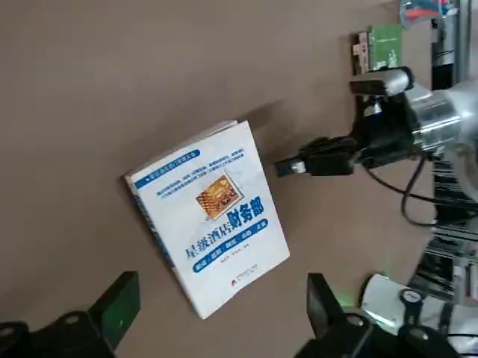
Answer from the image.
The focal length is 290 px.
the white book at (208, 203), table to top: 5 centimeters
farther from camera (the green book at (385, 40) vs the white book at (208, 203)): The green book
